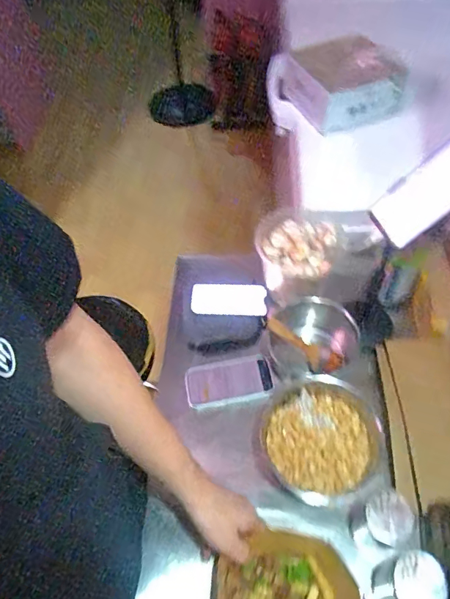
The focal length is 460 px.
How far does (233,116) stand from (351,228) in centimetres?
38.5

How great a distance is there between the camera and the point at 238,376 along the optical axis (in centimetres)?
81.7

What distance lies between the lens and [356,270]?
916mm

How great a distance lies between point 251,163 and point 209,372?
0.514 metres

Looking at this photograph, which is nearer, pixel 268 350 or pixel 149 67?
pixel 268 350

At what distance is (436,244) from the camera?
776 mm

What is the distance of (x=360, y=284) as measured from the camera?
920mm

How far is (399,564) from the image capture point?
1.882 ft

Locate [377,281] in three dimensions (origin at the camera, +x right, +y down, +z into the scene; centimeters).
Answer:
(29.8, -3.5, 89.0)

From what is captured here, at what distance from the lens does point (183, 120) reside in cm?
110.9

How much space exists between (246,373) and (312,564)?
1.026 ft

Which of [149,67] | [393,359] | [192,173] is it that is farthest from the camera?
[192,173]

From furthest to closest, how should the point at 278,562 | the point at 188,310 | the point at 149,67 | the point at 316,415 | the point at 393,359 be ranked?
the point at 149,67
the point at 188,310
the point at 393,359
the point at 316,415
the point at 278,562

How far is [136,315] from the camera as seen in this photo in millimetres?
1179

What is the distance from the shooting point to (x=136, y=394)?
51.9 cm

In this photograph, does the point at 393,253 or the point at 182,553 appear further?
the point at 393,253

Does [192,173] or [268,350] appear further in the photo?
[192,173]

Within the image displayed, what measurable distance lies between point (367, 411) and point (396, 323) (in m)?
0.251

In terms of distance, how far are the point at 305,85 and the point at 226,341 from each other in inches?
25.79

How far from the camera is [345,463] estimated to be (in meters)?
0.681

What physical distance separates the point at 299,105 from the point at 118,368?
89.0 cm

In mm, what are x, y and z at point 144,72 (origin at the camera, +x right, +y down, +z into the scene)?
(-183, -520, 1042)

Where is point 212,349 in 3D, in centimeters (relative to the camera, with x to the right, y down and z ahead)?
(-2.3, 9.5, 86.4)
